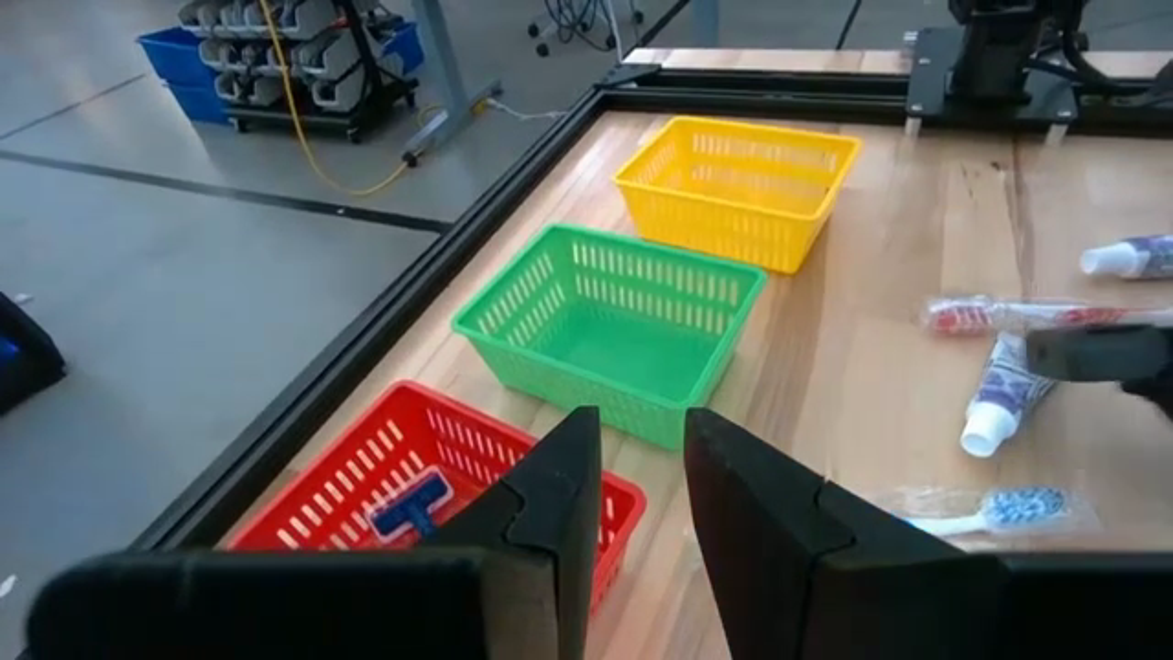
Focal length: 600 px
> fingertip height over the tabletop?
184 millimetres.
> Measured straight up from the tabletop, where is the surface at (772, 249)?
20 millimetres.
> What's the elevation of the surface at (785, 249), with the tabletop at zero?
23 millimetres.
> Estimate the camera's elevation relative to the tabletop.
275 millimetres.
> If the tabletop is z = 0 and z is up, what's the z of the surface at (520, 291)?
39 millimetres.
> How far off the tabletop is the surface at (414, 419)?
39 millimetres.
